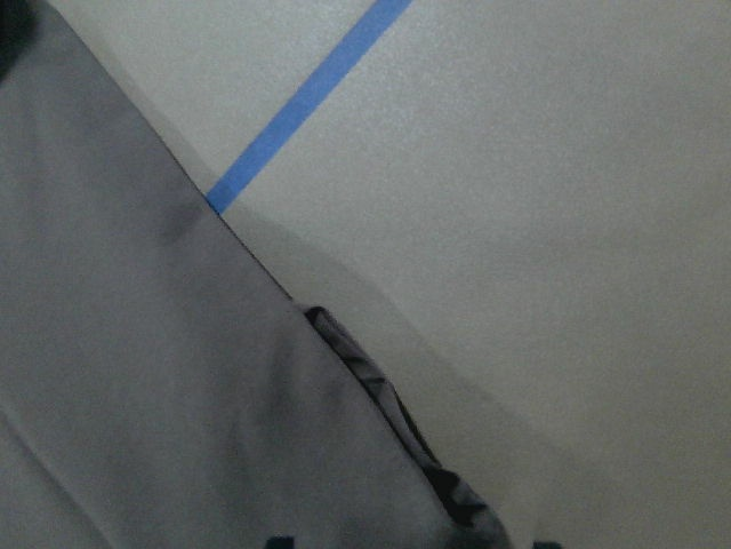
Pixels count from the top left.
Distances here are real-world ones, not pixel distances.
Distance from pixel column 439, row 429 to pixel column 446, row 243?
6 cm
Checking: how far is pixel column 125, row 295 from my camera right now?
20 cm
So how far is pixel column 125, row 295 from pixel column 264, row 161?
7 cm
